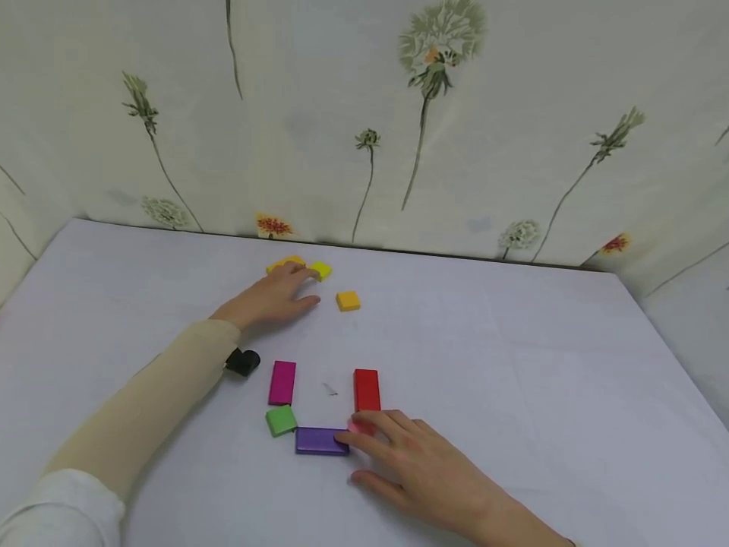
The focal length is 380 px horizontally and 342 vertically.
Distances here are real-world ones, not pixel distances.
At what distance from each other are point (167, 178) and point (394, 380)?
459 mm

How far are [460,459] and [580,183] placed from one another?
1.566ft

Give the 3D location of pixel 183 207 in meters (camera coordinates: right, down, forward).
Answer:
(-0.293, -0.120, 0.574)

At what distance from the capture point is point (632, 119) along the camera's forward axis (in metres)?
0.532

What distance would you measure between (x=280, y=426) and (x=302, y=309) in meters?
0.174

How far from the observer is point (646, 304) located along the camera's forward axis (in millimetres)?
725

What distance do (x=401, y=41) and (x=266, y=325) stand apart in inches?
16.04

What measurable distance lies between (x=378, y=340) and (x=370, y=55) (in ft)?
1.304

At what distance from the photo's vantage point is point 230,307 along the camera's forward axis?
1.483 feet

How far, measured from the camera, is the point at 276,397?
0.455 m

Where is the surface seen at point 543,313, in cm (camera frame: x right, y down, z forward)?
(28.0, 7.1, 65.6)

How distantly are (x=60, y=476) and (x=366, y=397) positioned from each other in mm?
324

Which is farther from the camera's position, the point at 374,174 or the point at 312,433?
the point at 374,174

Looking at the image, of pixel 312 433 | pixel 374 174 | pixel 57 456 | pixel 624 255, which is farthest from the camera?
pixel 624 255

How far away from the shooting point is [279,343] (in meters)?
0.506

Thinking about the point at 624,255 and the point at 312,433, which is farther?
the point at 624,255

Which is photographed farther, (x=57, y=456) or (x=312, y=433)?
(x=312, y=433)

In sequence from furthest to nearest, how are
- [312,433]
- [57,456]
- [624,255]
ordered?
[624,255], [312,433], [57,456]

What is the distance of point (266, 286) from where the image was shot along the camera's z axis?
1.624ft

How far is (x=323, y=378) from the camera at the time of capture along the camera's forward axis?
491mm

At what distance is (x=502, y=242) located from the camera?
0.715m

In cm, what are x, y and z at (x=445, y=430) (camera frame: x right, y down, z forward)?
(9.7, 21.7, 49.0)

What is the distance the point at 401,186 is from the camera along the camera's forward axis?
573 mm
